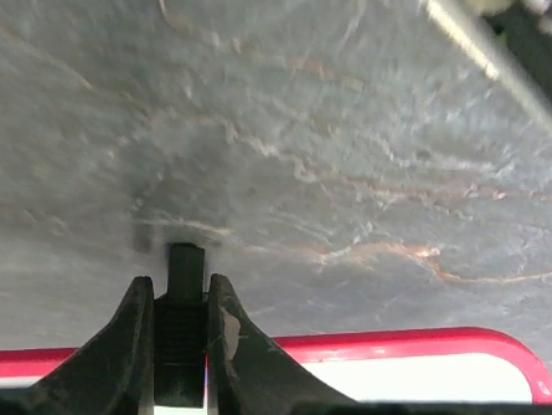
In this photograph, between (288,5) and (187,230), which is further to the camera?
(187,230)

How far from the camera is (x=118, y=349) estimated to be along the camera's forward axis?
90 mm

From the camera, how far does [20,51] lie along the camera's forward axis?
0.07m

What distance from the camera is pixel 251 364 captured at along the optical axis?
88mm

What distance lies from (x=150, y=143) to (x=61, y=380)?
4.4 centimetres

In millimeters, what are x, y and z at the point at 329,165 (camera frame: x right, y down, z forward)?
(10, -8, 112)

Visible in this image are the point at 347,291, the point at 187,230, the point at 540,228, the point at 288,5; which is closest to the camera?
the point at 288,5

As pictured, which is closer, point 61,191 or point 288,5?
point 288,5

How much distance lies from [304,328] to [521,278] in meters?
0.08

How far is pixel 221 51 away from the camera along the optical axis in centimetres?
8.0

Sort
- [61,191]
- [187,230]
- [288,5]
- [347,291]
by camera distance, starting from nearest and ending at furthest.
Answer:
[288,5] → [61,191] → [187,230] → [347,291]

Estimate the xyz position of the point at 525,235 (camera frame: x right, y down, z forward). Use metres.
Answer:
(0.065, 0.008, 0.155)

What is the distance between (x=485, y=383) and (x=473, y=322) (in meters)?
0.08

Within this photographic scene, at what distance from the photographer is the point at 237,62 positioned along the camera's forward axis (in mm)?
82

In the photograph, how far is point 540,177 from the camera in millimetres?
127

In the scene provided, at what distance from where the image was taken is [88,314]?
0.596ft

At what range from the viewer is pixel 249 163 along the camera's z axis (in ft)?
0.35

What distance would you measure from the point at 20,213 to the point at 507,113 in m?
0.10

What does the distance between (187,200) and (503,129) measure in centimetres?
6.3

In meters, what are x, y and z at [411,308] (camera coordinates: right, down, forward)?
(0.049, 0.038, 0.208)

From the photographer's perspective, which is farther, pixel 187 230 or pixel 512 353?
pixel 512 353

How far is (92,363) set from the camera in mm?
84
